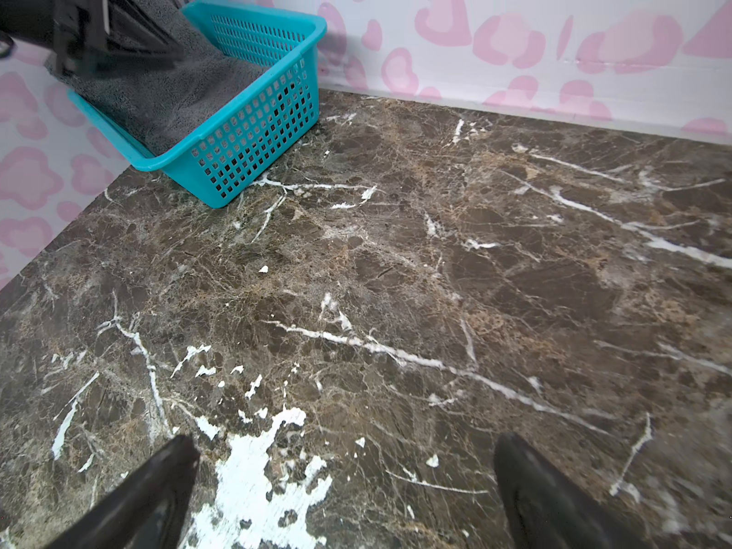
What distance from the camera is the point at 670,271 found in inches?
9.97

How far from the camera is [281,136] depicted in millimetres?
393

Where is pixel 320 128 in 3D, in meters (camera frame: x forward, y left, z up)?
(0.432, 0.067, 0.194)

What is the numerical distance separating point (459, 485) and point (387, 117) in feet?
1.268

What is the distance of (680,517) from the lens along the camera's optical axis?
0.187 m

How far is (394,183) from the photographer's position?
353 mm

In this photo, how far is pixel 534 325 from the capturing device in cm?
25.1

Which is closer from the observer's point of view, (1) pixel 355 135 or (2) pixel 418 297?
(2) pixel 418 297

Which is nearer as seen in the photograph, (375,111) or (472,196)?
(472,196)

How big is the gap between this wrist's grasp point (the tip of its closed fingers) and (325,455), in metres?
0.160

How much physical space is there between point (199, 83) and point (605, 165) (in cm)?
55.0

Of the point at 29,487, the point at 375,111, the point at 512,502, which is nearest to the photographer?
the point at 512,502

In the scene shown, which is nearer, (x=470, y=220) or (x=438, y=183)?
(x=470, y=220)

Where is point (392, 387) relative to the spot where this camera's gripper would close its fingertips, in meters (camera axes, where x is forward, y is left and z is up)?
(0.153, -0.028, -0.033)

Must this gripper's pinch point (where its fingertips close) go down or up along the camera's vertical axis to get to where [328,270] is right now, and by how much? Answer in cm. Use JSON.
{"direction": "up", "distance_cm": 5.5}

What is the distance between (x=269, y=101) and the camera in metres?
0.347

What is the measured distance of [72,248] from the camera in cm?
41.4

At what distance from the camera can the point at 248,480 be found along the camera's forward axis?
0.232m

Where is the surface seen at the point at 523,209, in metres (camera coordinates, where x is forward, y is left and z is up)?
(0.304, -0.148, 0.058)

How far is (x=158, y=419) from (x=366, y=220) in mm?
270

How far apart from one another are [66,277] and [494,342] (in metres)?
0.525

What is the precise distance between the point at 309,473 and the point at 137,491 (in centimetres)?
18.6

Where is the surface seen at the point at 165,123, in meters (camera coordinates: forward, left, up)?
(0.469, 0.323, 0.227)

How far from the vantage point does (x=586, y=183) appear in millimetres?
305

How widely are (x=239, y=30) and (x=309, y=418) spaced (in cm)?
53.5

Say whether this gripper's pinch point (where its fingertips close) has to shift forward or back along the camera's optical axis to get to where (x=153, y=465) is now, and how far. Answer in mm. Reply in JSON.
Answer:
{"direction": "back", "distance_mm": 21}

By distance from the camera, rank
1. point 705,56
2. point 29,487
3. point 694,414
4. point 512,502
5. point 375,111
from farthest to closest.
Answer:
point 375,111
point 705,56
point 29,487
point 694,414
point 512,502
